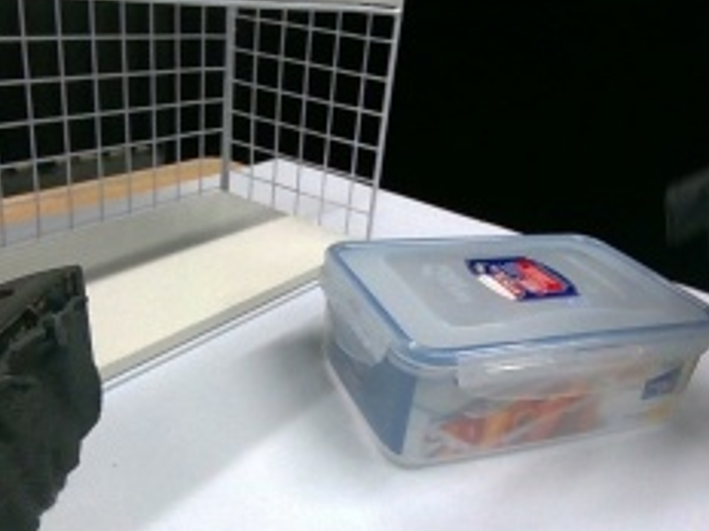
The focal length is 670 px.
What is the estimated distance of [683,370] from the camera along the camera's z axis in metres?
0.341

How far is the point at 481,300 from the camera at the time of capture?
325 millimetres

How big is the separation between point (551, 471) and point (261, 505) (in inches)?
5.57

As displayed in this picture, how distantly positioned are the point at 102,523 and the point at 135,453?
1.63 inches

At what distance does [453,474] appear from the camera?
0.308m

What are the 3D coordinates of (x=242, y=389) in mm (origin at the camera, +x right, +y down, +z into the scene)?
(-59, 65, 349)

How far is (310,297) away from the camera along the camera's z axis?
457mm

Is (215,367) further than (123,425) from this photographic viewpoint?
Yes

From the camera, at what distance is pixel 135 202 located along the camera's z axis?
55.0 centimetres

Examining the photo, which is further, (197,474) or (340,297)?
(340,297)

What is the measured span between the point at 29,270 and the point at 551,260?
0.318 m

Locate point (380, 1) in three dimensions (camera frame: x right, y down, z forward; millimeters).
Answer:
(17, -173, 436)

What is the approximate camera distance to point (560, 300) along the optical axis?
1.098 ft

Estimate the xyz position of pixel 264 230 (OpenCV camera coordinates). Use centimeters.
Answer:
(-7.0, -2.7, 52.1)

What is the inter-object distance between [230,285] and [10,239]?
0.538ft

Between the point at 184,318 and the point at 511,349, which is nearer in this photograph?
the point at 511,349

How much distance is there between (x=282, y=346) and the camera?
39.4 centimetres

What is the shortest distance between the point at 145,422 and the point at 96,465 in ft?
0.114

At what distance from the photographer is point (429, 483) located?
0.300 meters

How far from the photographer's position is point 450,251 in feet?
1.231

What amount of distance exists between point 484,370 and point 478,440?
0.155 feet
